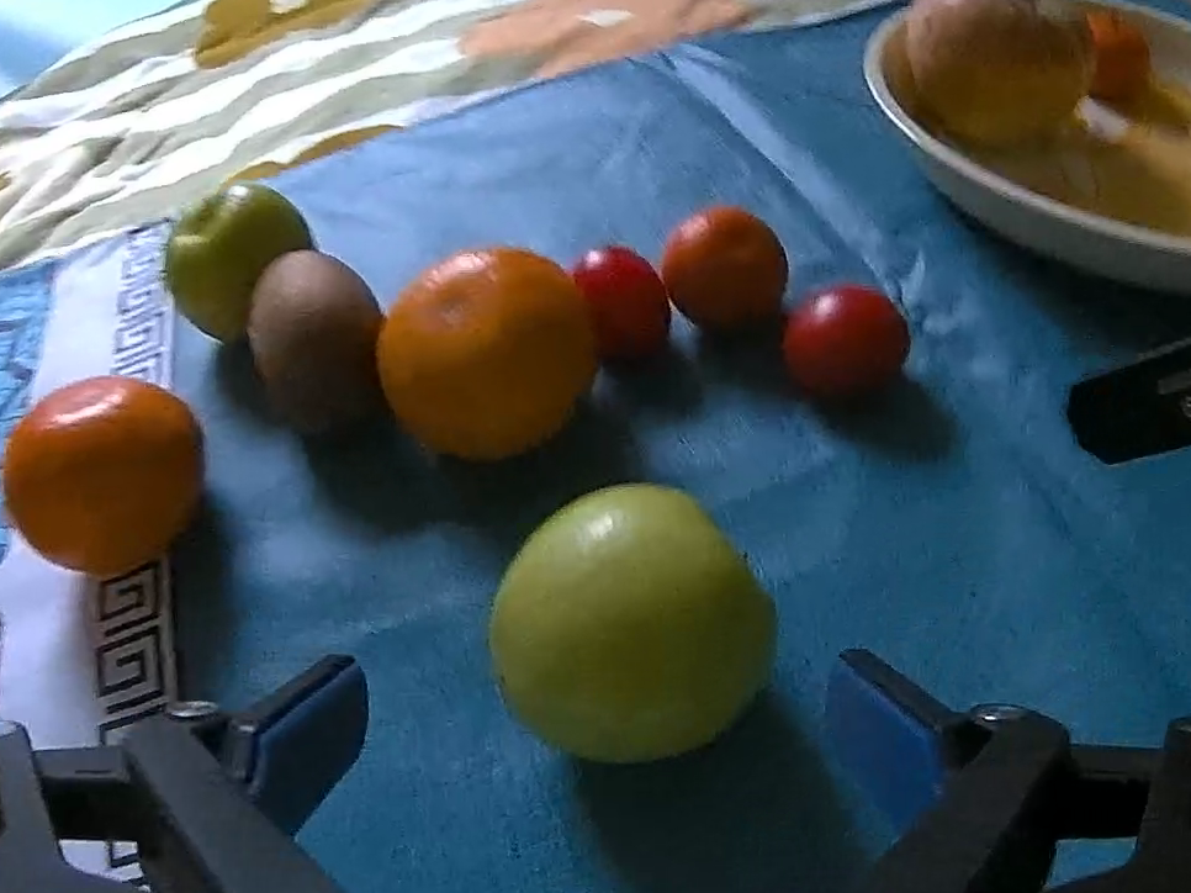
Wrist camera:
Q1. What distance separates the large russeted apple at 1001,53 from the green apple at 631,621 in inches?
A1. Approx. 9.3 in

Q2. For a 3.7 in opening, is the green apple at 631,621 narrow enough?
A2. Yes

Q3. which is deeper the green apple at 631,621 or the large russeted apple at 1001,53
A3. The large russeted apple

